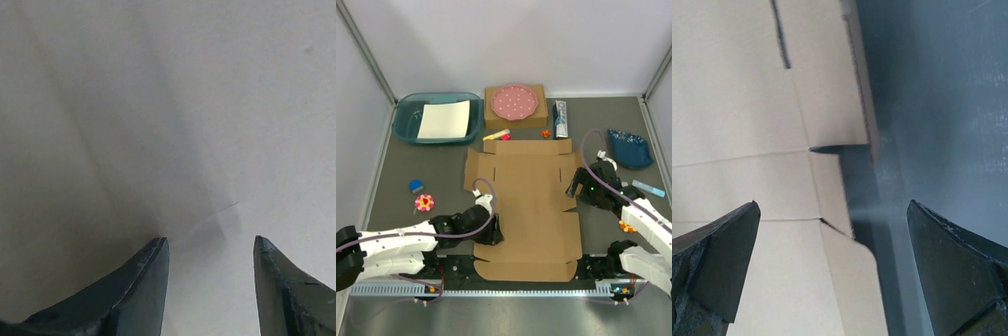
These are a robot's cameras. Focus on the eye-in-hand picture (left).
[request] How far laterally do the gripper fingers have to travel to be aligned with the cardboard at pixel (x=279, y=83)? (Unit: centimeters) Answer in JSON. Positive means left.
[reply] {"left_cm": -2.9}
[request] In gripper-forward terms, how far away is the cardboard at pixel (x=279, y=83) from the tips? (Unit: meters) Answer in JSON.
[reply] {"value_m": 0.057}
